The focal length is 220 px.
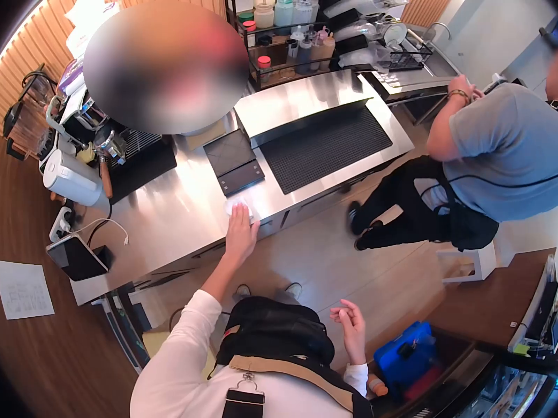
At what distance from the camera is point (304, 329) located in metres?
0.453

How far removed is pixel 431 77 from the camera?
2.632 ft

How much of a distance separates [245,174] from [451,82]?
75.6cm

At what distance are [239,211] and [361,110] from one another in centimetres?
56.8

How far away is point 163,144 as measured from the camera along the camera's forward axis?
0.607 metres

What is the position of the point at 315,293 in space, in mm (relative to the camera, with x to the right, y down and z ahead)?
(224, 538, 1268)

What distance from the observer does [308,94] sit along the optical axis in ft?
3.463

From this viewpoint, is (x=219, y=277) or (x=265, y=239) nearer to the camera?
(x=219, y=277)

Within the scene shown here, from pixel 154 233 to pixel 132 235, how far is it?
0.425 ft

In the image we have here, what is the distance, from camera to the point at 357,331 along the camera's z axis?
1.262ft

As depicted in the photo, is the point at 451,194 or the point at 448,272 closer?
the point at 451,194

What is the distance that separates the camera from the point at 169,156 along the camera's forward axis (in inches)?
24.83

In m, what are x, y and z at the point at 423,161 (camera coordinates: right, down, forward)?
(0.547, -0.180, 0.665)

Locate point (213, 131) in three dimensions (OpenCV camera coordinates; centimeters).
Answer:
(-21.3, -24.6, 63.4)

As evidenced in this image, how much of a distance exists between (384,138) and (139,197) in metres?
1.109

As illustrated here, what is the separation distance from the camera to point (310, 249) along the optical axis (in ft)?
4.130

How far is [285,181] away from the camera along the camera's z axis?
63.4 centimetres

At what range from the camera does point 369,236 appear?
4.228 feet

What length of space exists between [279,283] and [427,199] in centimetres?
98.0

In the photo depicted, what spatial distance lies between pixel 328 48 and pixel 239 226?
0.693 meters
